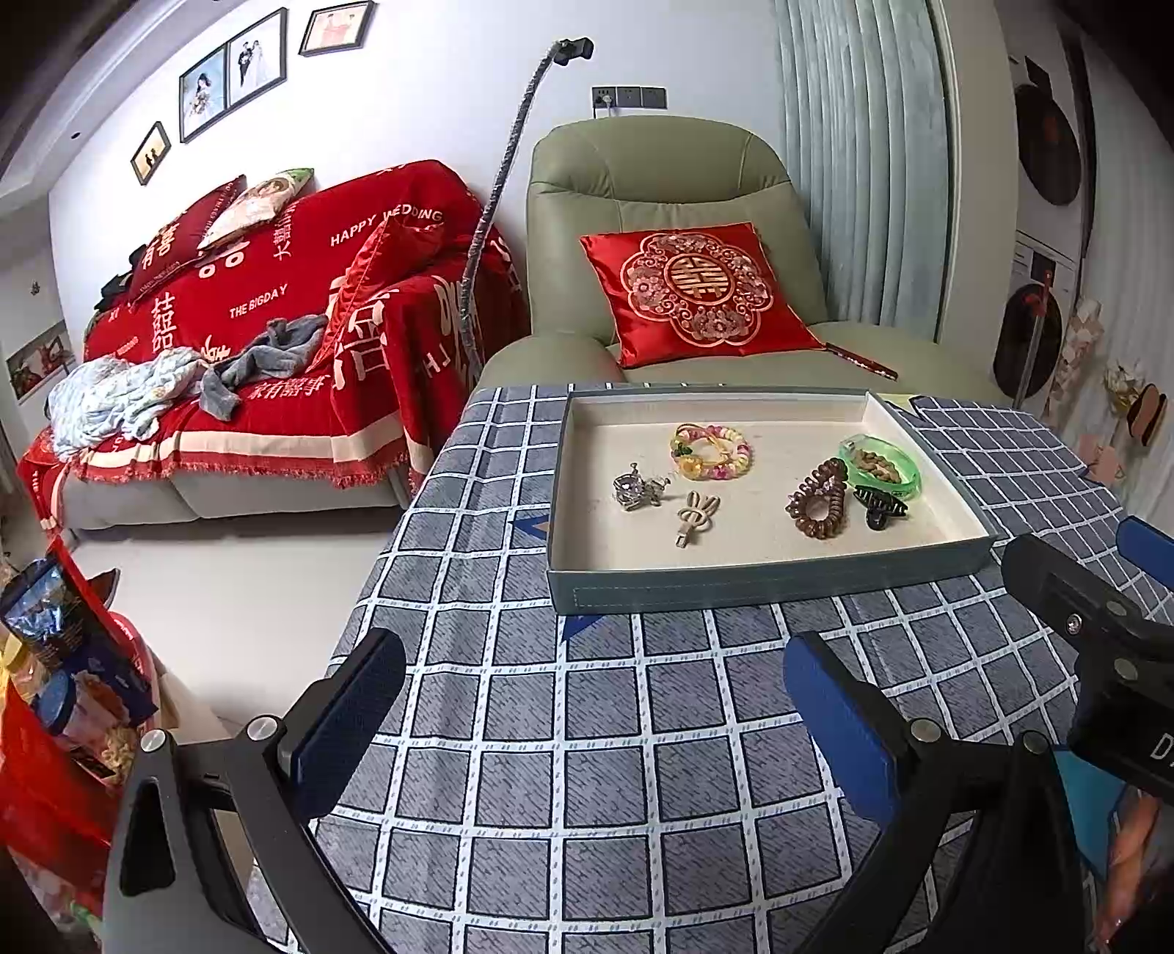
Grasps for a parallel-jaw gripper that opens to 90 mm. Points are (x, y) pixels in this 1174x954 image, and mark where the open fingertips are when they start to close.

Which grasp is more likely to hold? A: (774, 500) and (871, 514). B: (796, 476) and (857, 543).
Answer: B

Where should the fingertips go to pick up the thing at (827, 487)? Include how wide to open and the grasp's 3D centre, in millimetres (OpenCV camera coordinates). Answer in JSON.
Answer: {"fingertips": [[790, 484], [856, 530]], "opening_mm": 60, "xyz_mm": [155, 3, 278]}

